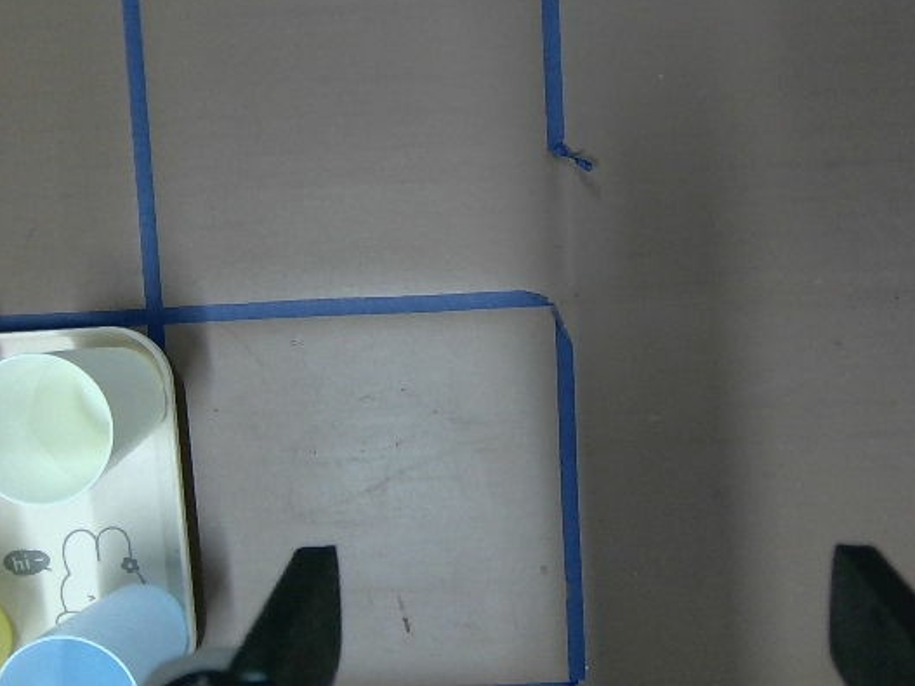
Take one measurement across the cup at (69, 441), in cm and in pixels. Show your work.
True size ~ 7.7 cm
Edges: (61, 351), (74, 496)
Size in the image = sqrt((74 - 61)**2 + (496 - 351)**2) = 146 px
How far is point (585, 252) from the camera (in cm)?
46.8
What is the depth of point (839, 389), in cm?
47.3
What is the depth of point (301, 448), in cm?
47.9
